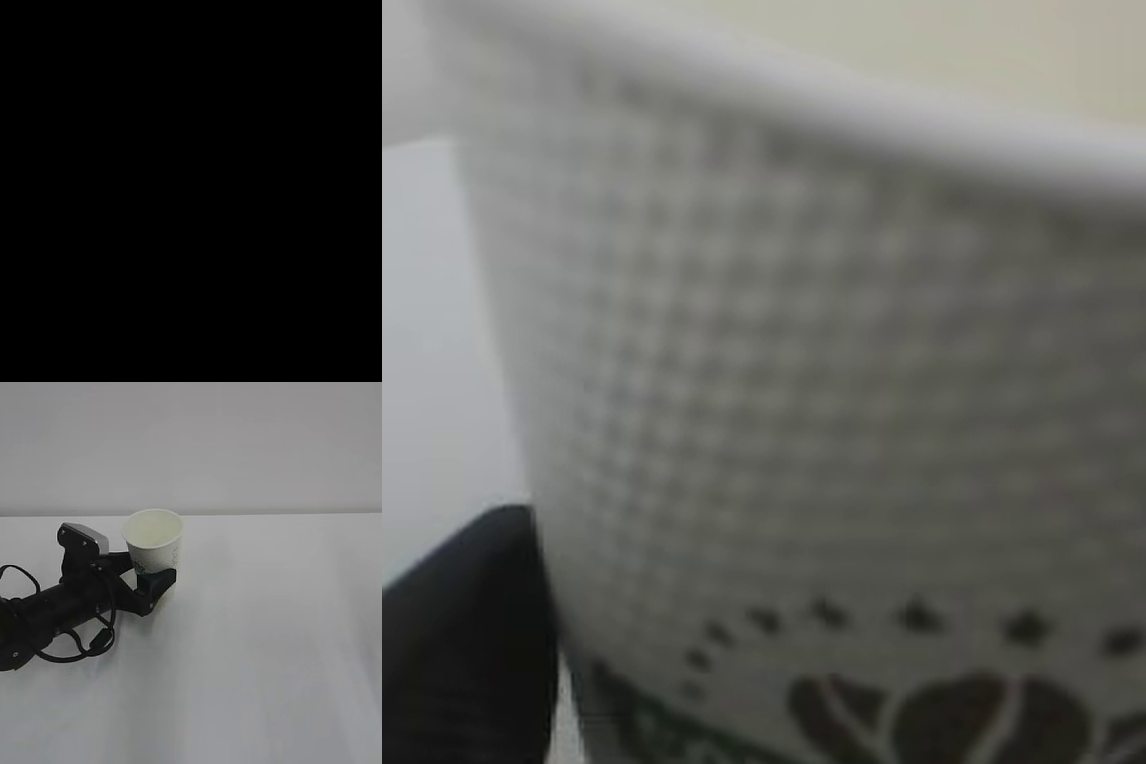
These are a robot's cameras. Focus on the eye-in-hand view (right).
Say the depth of the spot at pixel x=998, y=33. Answer in a sentence. -> It's roughly 12.3 cm from the lens.
farther from camera: the spot at pixel x=391, y=382 or the spot at pixel x=1109, y=107? Answer in a sentence. -> I think the spot at pixel x=391, y=382.
does the spot at pixel x=1020, y=58 exceed 7 cm in distance from the camera
Reply YES or NO. -> YES.
Is the spot at pixel x=413, y=538 or is the spot at pixel x=409, y=610 the farther one from the camera? Tell me briefly. -> Probably the spot at pixel x=413, y=538.
Please estimate how far the spot at pixel x=1109, y=107 lies from the spot at pixel x=1020, y=58. Answer in a sentence. -> My estimate is 1.0 cm.
Is distance camera to the spot at pixel x=958, y=46 smaller than 20 cm? Reply YES or NO. -> YES.
How long would a straight line from the spot at pixel x=413, y=538 to the spot at pixel x=958, y=46 be? Tell me briefly. -> approx 11.3 cm
